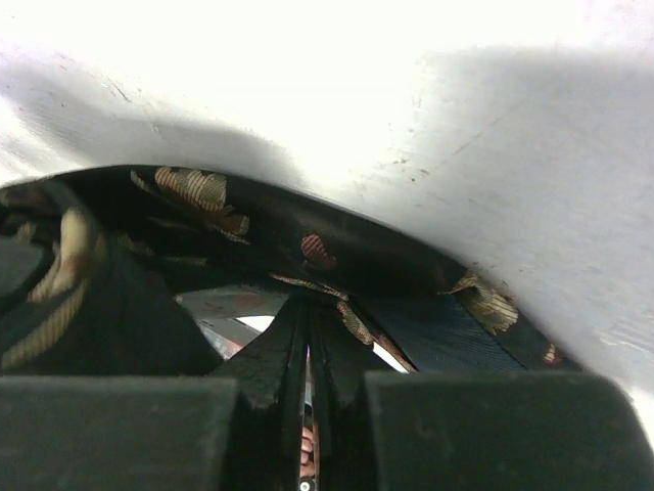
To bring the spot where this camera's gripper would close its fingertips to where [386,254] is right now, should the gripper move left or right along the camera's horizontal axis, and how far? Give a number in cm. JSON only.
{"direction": "right", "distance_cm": 1.8}

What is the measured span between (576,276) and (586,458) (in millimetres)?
48

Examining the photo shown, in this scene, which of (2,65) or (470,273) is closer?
(470,273)

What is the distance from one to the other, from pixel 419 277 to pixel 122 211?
0.282ft

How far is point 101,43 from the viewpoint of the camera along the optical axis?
0.273ft

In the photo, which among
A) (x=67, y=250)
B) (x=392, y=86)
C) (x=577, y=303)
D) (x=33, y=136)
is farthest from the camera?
(x=33, y=136)

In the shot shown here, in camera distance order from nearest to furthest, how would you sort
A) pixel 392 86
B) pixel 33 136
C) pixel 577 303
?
pixel 392 86, pixel 577 303, pixel 33 136

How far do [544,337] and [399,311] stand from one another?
32 mm

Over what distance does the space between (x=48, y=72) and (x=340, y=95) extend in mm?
88

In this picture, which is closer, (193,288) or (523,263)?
(523,263)

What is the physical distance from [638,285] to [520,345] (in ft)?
0.116

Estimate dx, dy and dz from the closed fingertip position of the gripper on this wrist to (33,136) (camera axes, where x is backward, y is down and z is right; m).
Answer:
(-0.021, -0.061, -0.109)

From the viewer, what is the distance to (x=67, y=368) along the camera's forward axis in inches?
3.51

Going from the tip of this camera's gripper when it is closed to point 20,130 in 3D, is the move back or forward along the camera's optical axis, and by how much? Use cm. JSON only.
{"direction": "forward", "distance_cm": 2.2}

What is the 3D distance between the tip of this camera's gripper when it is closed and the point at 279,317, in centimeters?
3.6

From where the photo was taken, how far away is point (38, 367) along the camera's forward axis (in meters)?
0.086

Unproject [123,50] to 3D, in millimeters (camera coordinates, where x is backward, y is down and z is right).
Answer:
(-81, -36, -38)

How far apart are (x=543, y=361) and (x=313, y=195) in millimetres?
63

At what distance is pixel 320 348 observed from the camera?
9.2cm

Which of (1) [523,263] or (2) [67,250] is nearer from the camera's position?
(1) [523,263]

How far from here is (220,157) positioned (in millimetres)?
101

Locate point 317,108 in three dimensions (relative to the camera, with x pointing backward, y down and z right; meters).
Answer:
(-0.068, -0.021, -0.002)

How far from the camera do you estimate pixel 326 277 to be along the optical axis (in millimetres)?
110

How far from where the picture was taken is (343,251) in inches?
3.84

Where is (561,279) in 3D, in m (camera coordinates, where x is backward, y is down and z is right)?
(-0.074, 0.006, 0.039)

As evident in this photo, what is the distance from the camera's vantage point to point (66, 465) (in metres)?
0.029

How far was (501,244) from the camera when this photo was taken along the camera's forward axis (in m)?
0.074
